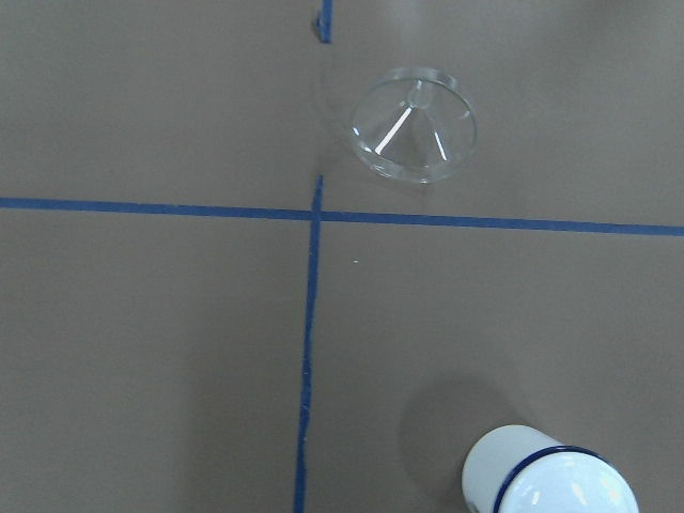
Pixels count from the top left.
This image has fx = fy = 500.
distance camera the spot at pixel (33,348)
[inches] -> 17.6 inches
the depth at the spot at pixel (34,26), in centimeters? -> 47.5 centimeters
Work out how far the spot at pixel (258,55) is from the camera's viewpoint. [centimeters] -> 48.6 centimeters
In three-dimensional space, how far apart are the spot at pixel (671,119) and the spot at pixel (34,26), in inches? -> 25.1 inches
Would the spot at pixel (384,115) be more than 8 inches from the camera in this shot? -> Yes
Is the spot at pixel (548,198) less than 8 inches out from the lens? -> No
